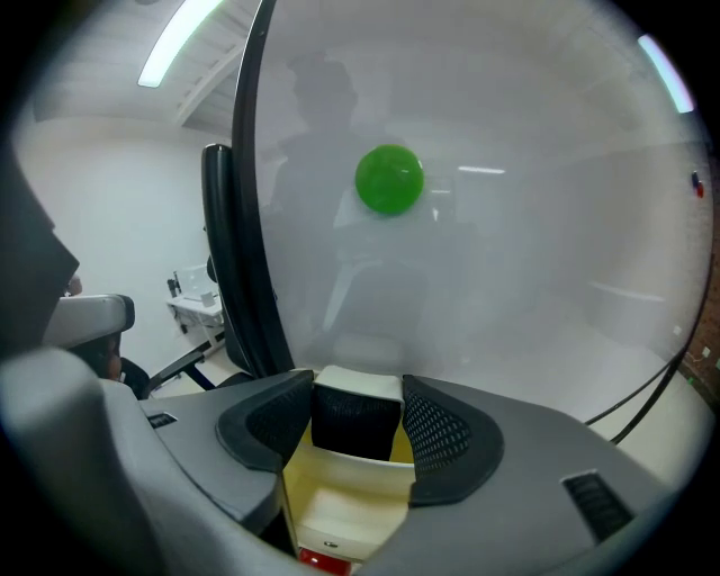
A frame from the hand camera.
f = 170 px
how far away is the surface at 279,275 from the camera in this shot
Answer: Approx. 0.10 m.
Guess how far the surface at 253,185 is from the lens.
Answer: Approx. 0.09 m.
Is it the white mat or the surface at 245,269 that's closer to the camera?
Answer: I can't spot any white mat.
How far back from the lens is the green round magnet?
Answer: Approx. 0.06 m.
